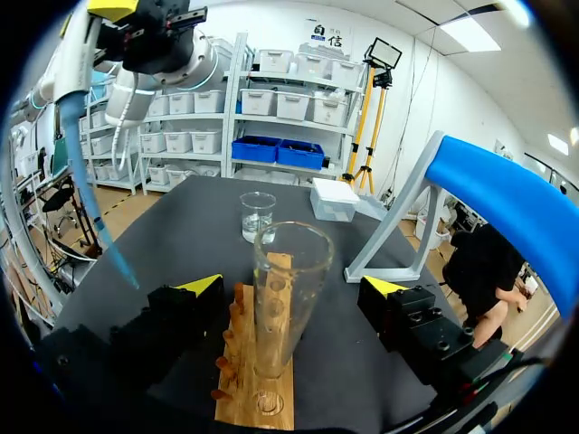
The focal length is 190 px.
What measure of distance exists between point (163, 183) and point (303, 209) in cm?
210.8

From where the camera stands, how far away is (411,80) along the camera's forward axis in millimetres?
1678

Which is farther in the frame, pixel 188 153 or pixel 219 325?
pixel 188 153

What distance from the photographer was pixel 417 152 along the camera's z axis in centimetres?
214.4

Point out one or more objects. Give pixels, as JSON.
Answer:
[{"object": "test tube", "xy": [285, 298]}, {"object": "wooden rack", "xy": [262, 402]}]

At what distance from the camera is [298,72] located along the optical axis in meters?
1.37

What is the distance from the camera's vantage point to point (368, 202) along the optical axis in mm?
552

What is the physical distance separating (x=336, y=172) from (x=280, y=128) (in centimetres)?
85.6

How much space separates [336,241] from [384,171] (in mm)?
2260

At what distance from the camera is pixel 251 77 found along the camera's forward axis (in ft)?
4.65

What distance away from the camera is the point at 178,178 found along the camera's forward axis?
1779mm

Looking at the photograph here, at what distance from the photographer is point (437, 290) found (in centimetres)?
28.2

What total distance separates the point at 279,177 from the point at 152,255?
183.4cm

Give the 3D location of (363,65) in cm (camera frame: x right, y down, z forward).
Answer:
(62.4, -130.5, 125.1)

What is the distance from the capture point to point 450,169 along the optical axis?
0.541ft

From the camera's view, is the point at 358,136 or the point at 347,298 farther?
the point at 358,136

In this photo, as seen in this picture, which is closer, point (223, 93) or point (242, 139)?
point (223, 93)

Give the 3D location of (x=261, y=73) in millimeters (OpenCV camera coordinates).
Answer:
(-281, -1193, 1322)
